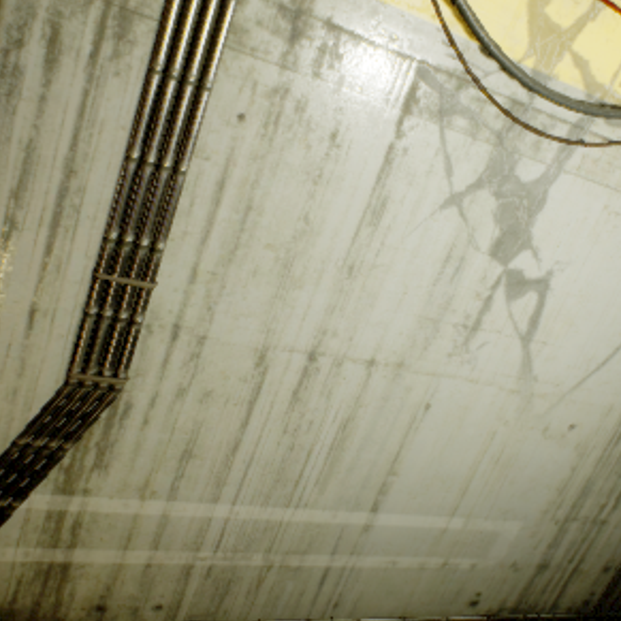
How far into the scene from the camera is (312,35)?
11.3 ft

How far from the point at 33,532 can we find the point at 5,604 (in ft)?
2.02

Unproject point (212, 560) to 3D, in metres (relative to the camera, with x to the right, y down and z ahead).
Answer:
(-0.67, 1.76, 4.97)

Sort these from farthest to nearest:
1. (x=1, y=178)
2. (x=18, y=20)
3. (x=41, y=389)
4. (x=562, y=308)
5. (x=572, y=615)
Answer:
(x=572, y=615) > (x=562, y=308) > (x=41, y=389) > (x=1, y=178) > (x=18, y=20)

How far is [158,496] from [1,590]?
44.7 inches

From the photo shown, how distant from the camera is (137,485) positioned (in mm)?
4481

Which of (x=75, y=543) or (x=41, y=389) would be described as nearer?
(x=41, y=389)

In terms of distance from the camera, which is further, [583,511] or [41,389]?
[583,511]

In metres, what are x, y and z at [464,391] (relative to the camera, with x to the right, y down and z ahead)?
(1.13, 0.58, 4.89)

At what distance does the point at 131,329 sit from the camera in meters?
3.93

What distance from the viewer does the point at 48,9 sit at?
3.12 meters

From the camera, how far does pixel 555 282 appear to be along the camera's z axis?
4.65m

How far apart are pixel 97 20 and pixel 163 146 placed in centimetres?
64

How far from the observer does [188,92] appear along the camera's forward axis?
11.2ft

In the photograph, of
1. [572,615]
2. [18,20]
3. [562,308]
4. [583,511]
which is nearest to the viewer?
[18,20]

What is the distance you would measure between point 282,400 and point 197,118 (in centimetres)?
189

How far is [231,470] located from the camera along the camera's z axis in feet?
15.2

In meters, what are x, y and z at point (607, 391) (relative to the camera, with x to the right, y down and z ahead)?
(2.39, 0.64, 5.31)

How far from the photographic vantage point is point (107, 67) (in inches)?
130

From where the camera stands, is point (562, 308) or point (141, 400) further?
point (562, 308)

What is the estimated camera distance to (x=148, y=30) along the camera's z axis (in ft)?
10.7

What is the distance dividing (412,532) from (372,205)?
2819 millimetres

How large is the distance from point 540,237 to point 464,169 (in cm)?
81
